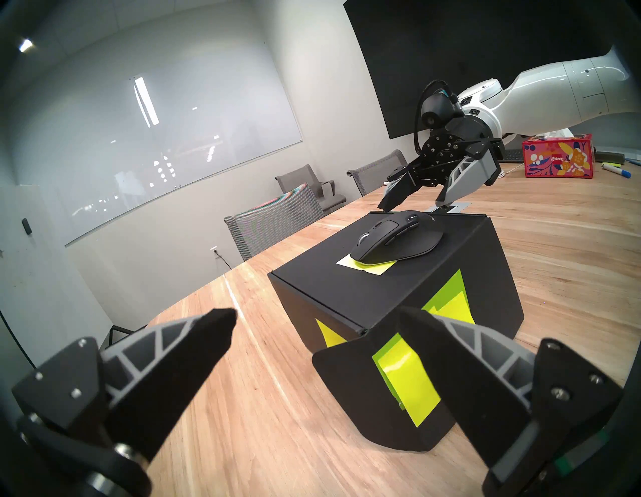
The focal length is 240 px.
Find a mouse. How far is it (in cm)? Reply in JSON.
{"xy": [379, 245], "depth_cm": 27.5}
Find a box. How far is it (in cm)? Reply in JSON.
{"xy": [550, 157], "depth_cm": 61.3}
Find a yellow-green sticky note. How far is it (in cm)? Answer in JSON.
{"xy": [399, 365], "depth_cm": 19.1}
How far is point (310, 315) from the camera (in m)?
0.273
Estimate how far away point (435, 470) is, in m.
0.186
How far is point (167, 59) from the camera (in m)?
2.031
